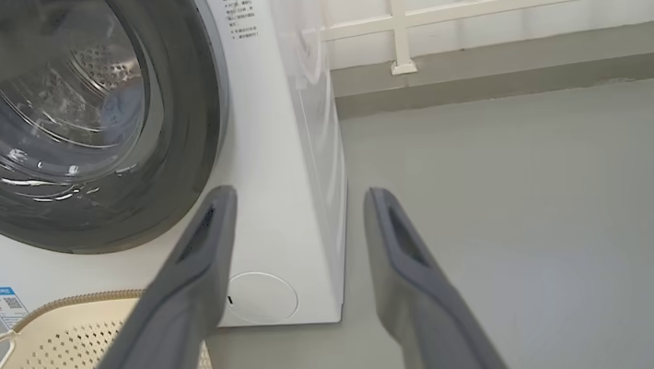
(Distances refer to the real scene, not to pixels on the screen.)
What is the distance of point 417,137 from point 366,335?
0.55 m

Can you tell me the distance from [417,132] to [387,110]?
0.428 feet

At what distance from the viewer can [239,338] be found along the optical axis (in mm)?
672

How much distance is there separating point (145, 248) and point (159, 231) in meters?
0.09

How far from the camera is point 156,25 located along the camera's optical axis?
400 millimetres

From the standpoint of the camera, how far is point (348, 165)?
3.352ft

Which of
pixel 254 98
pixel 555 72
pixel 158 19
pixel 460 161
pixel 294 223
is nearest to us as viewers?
pixel 158 19

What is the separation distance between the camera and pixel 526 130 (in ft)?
3.33

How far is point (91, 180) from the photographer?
53.7 cm

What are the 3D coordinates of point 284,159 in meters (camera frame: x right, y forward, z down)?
(-0.049, 0.508, -0.029)

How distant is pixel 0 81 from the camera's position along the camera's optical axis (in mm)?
549

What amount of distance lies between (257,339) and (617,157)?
28.56 inches

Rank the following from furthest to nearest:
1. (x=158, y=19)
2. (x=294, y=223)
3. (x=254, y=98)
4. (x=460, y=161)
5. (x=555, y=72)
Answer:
(x=555, y=72) → (x=460, y=161) → (x=294, y=223) → (x=254, y=98) → (x=158, y=19)

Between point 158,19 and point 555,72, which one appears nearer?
point 158,19

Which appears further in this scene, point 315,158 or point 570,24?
point 570,24

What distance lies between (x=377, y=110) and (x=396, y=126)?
0.281ft

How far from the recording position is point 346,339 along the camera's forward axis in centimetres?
64.6

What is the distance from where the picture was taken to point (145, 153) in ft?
1.64

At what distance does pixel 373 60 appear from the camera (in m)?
1.22

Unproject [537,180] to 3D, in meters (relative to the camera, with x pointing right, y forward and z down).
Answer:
(0.383, 0.868, -0.010)

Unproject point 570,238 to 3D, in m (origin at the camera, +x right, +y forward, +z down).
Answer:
(0.369, 0.736, 0.079)

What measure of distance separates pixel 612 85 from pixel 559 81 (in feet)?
0.39

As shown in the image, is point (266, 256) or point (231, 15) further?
point (266, 256)
